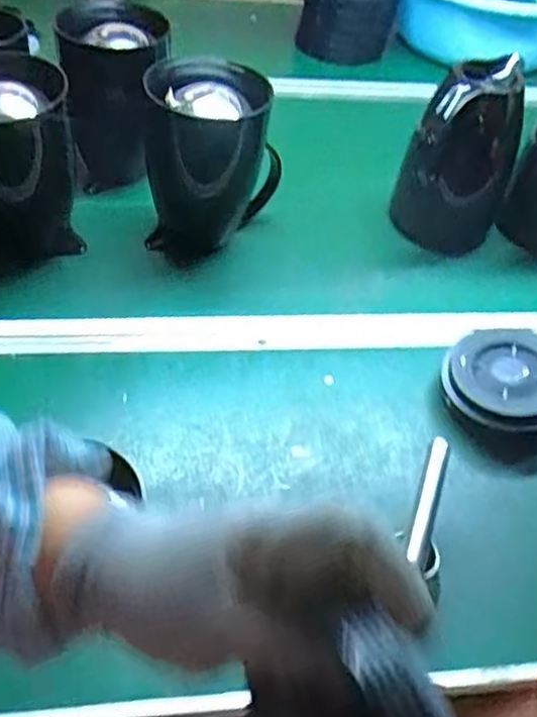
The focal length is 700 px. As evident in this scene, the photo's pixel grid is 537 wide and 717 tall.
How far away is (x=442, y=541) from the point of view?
2.014 feet

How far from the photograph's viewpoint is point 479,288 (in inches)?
34.75

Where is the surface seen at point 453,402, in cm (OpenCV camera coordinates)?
(17.9, 4.2, 67.7)

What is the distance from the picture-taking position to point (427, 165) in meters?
0.830

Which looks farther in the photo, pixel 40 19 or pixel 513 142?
pixel 40 19

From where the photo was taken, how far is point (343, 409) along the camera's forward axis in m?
0.679

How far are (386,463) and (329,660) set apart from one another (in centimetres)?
40.2

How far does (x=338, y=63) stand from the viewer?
4.059ft

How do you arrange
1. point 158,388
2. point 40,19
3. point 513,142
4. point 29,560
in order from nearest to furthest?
point 29,560 → point 158,388 → point 513,142 → point 40,19

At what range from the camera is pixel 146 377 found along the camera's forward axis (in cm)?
67.6

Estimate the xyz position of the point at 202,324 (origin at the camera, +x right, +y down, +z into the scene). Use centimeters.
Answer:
(-6.9, -3.5, 71.8)

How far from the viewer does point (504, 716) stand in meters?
0.541

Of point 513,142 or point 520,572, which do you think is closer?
point 520,572

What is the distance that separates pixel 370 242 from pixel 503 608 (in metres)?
0.450

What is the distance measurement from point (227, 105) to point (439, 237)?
0.321 m

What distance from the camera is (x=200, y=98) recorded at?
724 millimetres

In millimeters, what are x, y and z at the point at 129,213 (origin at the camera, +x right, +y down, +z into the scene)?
(-166, -173, 823)

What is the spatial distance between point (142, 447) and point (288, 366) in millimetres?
168

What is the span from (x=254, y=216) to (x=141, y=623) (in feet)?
2.099

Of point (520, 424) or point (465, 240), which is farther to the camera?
point (465, 240)

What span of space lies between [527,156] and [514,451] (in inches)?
15.36

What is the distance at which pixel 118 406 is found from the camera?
0.652 metres

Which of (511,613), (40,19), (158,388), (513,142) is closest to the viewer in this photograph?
(511,613)
